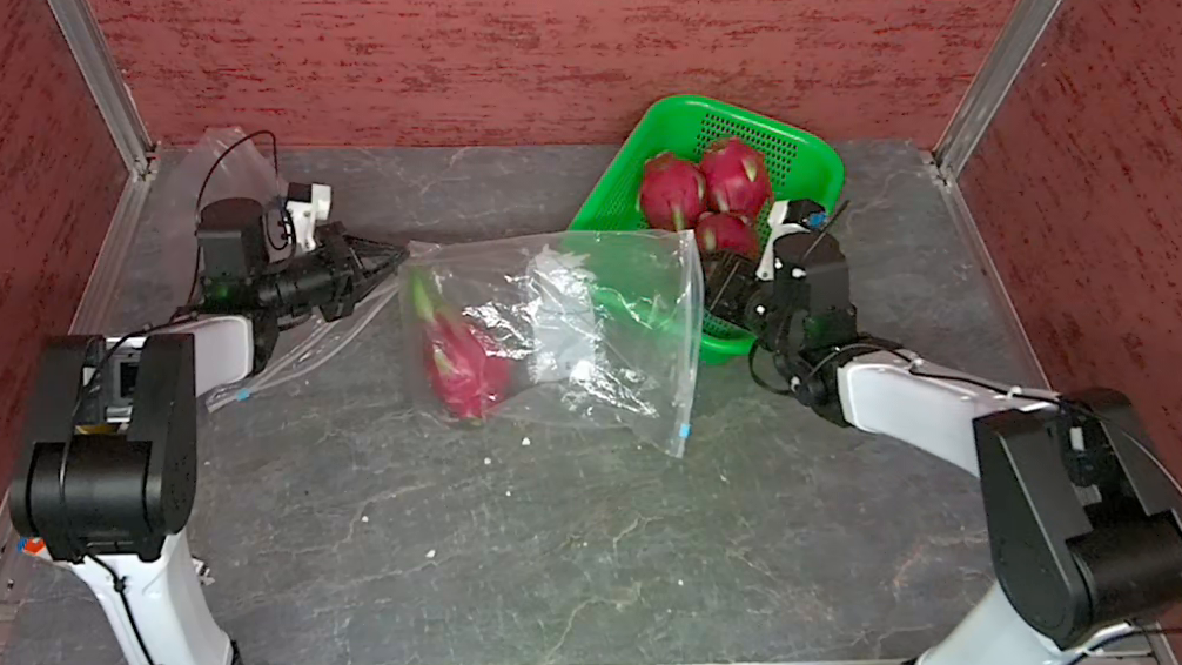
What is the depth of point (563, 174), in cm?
121.7
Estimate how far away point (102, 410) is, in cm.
56.8
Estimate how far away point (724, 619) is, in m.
0.836
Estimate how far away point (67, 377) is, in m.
0.536
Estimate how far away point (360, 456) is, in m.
0.940
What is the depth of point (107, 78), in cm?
113.7
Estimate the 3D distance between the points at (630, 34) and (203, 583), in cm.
80.4
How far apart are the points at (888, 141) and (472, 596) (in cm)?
87.6
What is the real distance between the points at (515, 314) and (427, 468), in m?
0.208
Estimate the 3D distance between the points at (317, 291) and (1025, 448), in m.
0.618
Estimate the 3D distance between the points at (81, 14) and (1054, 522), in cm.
111.3
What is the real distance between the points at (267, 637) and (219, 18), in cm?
73.2
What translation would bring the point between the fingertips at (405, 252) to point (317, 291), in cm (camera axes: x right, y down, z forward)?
-8.0, 3.9, -7.6
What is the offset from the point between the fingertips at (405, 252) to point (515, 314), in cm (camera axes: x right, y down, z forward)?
12.0, 6.2, -6.5
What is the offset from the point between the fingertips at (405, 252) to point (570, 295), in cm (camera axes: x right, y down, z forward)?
17.5, 4.2, -8.2
